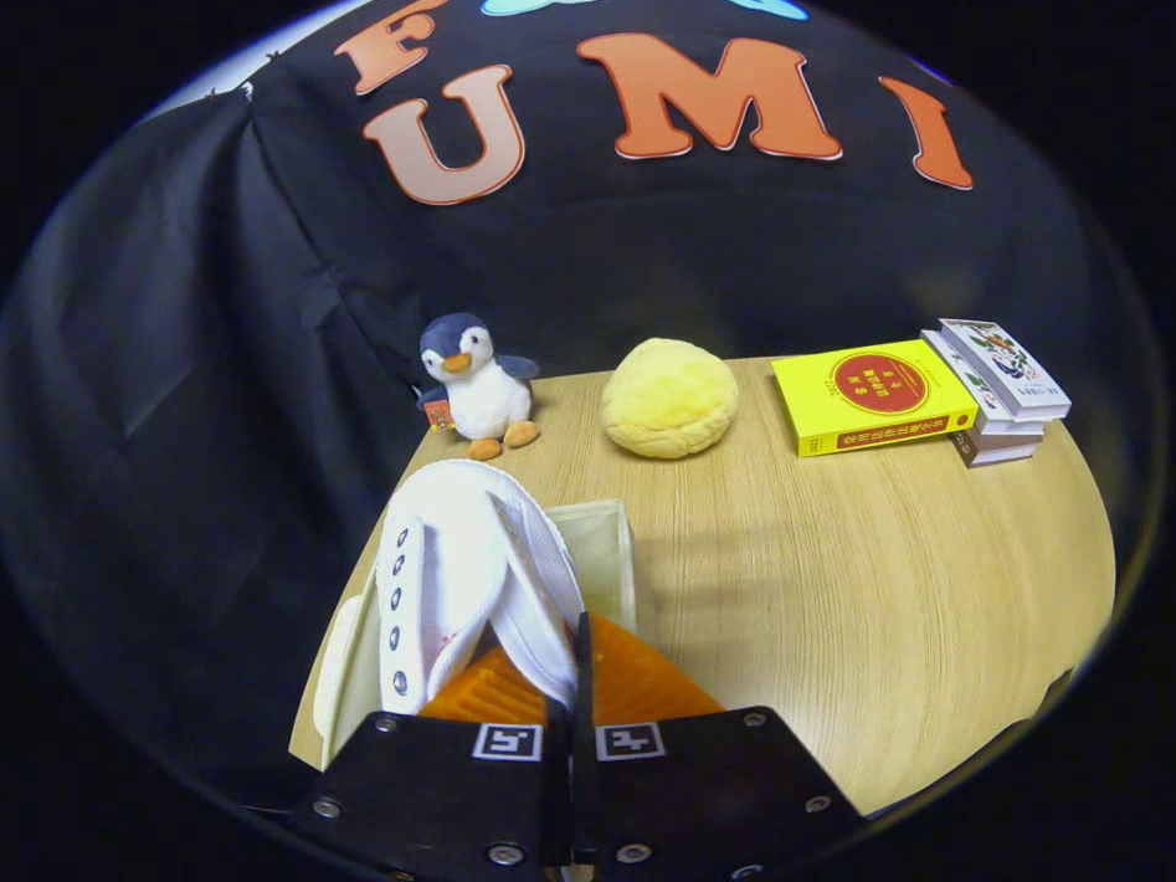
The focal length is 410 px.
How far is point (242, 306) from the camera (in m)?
0.59
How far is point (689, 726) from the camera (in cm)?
6.5
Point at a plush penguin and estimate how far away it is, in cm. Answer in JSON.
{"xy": [478, 388], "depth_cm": 53.0}
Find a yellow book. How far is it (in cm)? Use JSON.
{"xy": [869, 395], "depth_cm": 40.5}
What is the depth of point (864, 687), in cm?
22.5
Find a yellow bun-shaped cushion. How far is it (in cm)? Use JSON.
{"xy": [668, 398], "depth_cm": 43.4}
